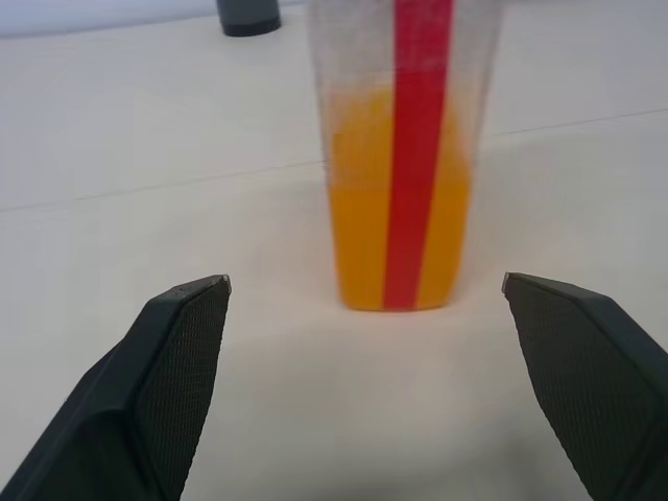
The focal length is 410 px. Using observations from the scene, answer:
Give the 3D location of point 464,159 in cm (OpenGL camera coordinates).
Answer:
(3.8, 2.7, -12.1)

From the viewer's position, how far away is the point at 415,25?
95 millimetres

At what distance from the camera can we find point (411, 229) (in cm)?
12.7

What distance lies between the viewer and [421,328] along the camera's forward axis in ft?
0.45

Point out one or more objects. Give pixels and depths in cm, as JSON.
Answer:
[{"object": "bottle", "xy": [402, 157], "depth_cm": 11.3}]

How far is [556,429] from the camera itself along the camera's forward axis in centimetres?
7.9

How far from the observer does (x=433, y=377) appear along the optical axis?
12.3cm

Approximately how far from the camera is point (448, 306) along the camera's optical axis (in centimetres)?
14.4

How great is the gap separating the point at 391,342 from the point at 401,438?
0.106 feet

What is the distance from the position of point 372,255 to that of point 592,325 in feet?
0.23

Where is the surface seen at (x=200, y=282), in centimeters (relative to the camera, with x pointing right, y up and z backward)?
(-2.9, -0.7, -9.1)

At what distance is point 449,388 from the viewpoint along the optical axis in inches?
4.67

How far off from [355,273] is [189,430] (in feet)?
0.25

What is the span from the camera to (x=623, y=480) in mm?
62

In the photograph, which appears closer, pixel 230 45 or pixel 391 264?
pixel 391 264

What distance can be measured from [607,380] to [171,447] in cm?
7.2

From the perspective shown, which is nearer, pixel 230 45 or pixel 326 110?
pixel 326 110
